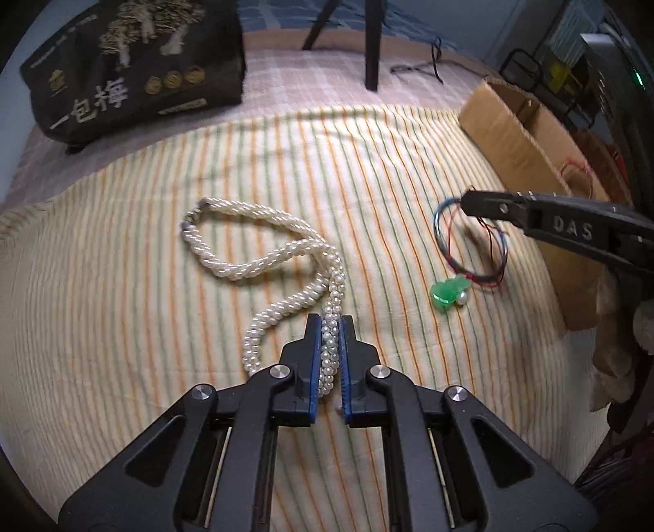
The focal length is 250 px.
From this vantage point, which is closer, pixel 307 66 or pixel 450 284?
pixel 450 284

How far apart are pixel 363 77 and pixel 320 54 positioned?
7.6 cm

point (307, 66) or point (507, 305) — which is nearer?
point (507, 305)

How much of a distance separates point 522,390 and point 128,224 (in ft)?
1.018

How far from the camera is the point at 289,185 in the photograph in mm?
160

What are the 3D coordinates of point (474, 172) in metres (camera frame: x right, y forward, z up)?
(0.136, 0.194, 0.078)

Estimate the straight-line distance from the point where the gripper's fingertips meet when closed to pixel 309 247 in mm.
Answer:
42

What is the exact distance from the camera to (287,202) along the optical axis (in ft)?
0.510

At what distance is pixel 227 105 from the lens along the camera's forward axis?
0.620 feet

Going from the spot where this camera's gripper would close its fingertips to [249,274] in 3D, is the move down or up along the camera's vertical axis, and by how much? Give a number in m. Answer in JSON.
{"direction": "up", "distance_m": 0.026}

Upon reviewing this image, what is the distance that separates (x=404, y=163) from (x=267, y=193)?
0.107 metres

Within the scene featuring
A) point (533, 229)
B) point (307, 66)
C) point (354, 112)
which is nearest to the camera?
point (533, 229)

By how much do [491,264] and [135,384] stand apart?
0.251 metres

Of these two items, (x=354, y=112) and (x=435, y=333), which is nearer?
(x=435, y=333)

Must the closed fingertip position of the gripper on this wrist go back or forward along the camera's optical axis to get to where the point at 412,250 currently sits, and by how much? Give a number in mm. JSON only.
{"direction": "forward", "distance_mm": 25}

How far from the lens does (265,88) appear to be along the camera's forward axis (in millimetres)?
205

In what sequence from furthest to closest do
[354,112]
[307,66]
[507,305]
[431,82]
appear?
[431,82]
[307,66]
[354,112]
[507,305]

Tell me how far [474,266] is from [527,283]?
62 millimetres

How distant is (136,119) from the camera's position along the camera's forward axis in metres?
0.159

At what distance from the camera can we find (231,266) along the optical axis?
13.4cm

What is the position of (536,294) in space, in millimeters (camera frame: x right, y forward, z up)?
(179, 158, -31)

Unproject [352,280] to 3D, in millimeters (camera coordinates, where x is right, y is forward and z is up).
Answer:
(14, 142, -13)

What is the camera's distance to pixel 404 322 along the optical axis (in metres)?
0.138

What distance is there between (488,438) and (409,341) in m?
0.087

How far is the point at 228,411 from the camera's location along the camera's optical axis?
6.4 cm

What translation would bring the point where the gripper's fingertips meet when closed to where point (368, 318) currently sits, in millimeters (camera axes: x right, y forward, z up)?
(23, 5, 1)

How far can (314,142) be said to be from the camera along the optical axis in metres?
0.176
